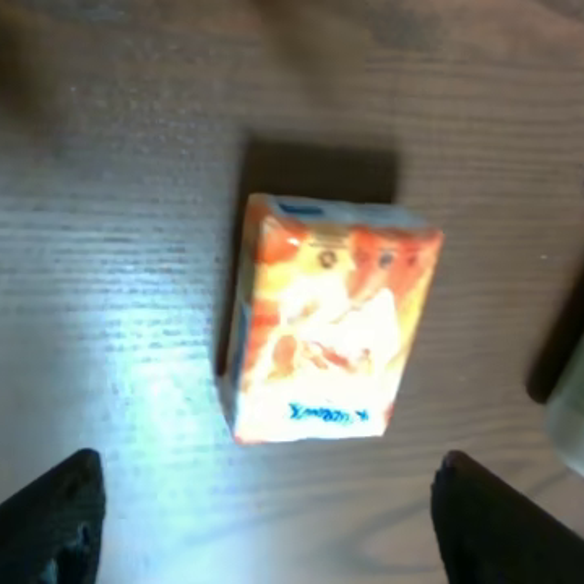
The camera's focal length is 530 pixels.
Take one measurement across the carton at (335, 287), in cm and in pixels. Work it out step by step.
Physical size ≈ 7.4 cm
Opposite edges: (317, 438), (346, 201)
Apparent size = √((346 - 317)² + (438 - 201)²) = 239 px
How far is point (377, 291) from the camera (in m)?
0.149
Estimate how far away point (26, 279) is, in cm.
14.7
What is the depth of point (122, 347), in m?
0.166
